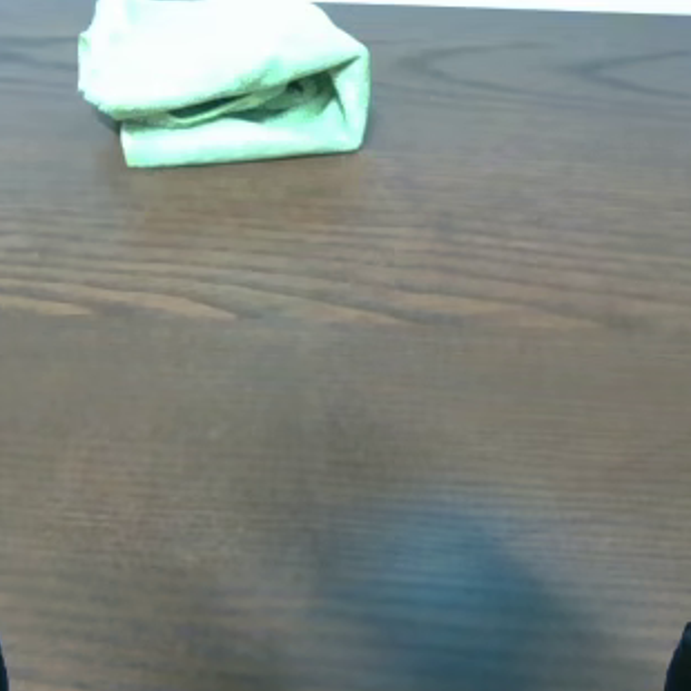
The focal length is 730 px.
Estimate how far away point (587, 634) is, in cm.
22.4
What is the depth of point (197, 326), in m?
0.307
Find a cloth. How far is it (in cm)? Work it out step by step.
Position in the image: (226, 76)
Edge pixels: (79, 82), (368, 82)
Apparent size = 368 − 79 = 289 px
Actual size ≈ 14.6 cm
Distance from the camera = focal length × actual size ÷ apparent size = 730 × 14.6 ÷ 289 = 36.9 cm
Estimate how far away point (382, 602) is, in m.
0.228
